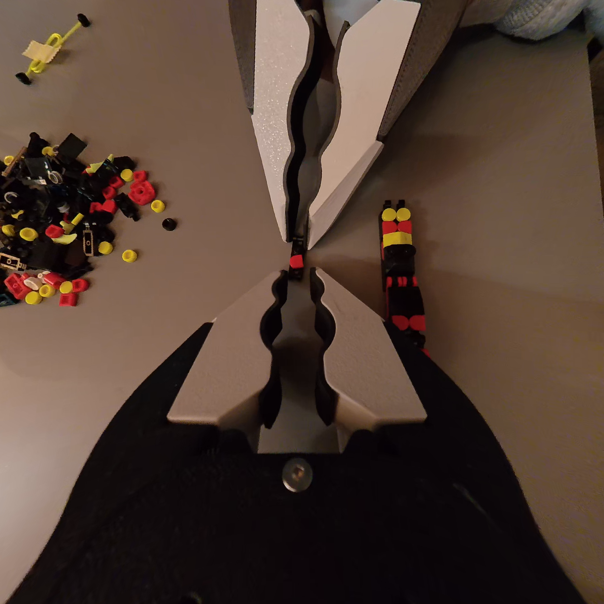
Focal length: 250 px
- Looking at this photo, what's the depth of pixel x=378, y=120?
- 10.4 centimeters
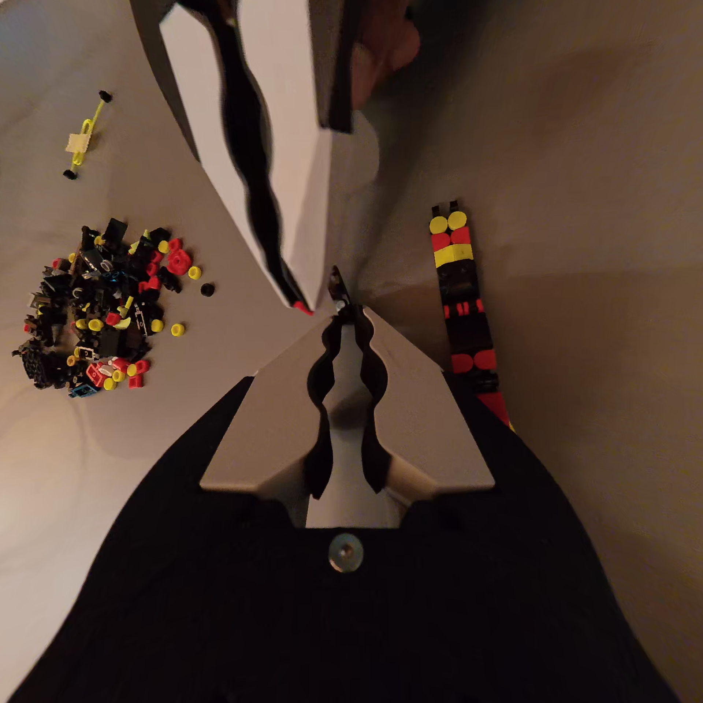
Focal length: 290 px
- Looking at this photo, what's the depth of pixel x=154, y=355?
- 18.8 centimeters
